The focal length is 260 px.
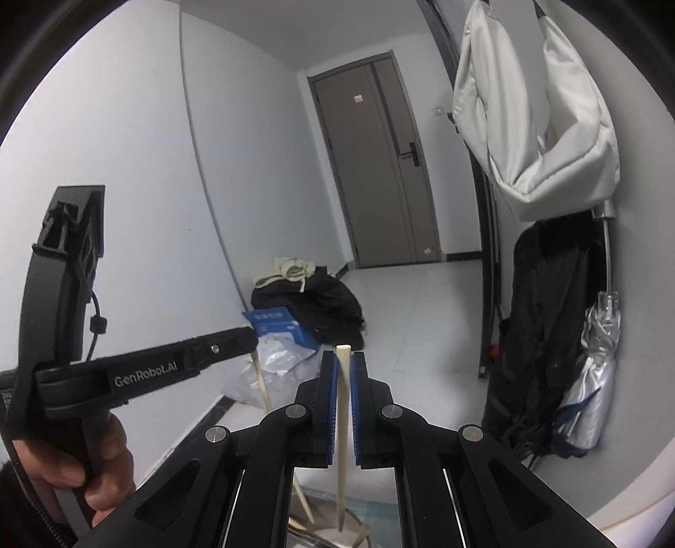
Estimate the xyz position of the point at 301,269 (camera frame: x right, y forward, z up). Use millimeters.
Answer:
(-221, 1314, 113)

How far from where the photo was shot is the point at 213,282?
1141 millimetres

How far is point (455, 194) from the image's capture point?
197.6 centimetres

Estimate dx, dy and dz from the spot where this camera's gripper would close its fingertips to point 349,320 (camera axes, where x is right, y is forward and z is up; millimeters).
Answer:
(26, 1198, -109)

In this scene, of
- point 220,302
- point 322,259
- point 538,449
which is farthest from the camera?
point 322,259

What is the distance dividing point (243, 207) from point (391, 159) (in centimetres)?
138.3

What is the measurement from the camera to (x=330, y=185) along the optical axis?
2.30 meters

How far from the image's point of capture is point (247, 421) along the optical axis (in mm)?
1019

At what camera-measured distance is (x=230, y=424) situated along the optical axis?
1008 mm

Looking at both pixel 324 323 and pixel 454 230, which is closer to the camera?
pixel 324 323

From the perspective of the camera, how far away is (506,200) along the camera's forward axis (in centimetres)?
22.9

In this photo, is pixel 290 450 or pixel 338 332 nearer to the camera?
pixel 290 450

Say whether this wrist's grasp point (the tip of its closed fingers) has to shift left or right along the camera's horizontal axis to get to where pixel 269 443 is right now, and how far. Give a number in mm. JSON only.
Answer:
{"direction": "left", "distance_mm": 22}

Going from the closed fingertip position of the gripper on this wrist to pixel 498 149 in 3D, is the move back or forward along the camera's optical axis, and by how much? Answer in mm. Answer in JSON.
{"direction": "forward", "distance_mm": 83}

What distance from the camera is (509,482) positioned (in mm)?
44

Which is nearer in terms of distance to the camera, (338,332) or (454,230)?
(338,332)

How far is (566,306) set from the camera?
0.22 metres

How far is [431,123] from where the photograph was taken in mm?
1753

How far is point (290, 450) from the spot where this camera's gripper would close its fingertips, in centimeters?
6.7

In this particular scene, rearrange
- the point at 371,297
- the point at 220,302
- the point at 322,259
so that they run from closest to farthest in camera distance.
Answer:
1. the point at 220,302
2. the point at 371,297
3. the point at 322,259

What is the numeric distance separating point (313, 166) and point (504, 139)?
7.072ft

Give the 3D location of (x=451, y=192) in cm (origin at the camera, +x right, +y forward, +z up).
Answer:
(91.6, 198.2, 85.5)

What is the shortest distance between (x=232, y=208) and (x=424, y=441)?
1442 millimetres

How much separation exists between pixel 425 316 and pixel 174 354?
1.54m

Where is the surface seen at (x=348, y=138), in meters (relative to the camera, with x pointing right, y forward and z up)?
(0.040, 2.076, 1.396)

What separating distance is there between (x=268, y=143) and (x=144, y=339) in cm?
146.0

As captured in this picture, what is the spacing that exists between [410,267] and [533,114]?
86.33 inches
